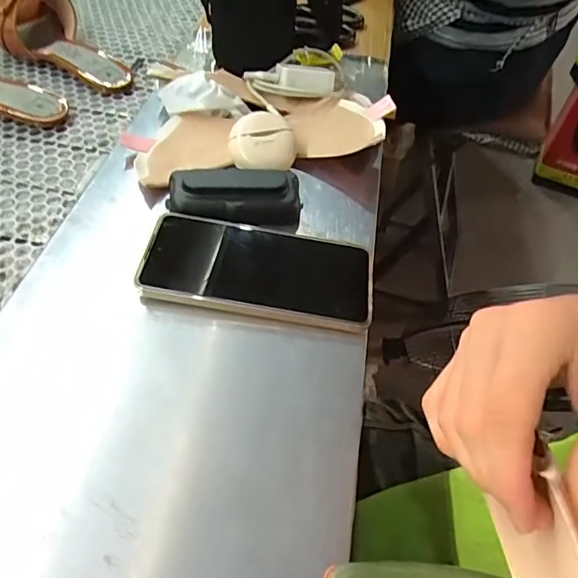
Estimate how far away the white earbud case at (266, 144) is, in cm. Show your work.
Edge pixels: (228, 141), (295, 141)
Physical size ~ 5.8 cm
Size in pixels = 295 - 228 = 67 px
Focal length ~ 480 px
Depth = focal length * physical size / size in pixels = 480 * 5.8 / 67 = 41.6 cm
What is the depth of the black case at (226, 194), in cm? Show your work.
Edge pixels: (168, 196), (302, 204)
Physical size ~ 10.8 cm
Size in pixels = sqrt((302 - 168)**2 + (204 - 196)**2) = 134 px
Depth = focal length * physical size / size in pixels = 480 * 10.8 / 134 = 38.7 cm
